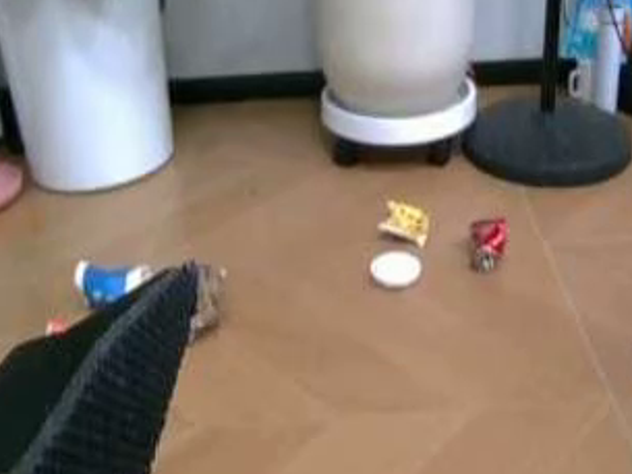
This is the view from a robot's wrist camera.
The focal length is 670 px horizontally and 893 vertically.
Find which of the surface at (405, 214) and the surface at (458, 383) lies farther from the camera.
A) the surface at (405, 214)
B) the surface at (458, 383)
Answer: A
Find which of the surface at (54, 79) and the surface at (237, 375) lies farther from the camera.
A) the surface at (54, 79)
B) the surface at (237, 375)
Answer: A
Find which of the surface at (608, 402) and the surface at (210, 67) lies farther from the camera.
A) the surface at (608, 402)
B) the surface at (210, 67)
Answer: B
